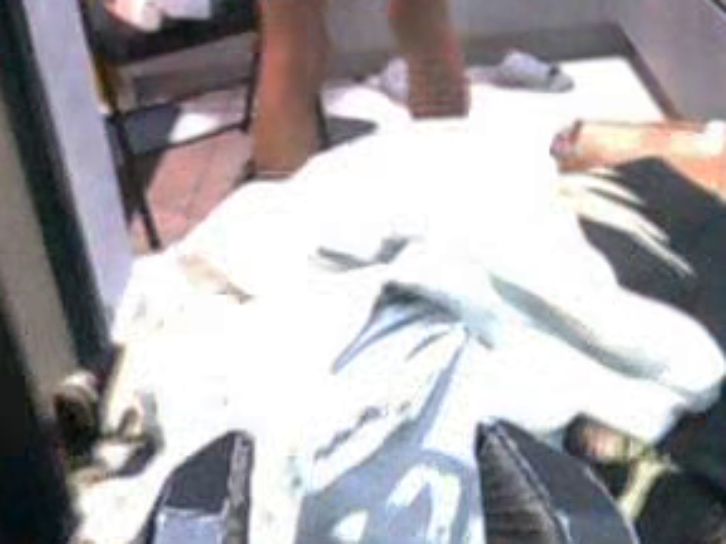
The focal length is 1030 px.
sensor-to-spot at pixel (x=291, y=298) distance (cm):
41.9
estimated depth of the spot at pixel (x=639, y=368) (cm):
40.9
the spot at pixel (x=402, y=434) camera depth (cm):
36.7
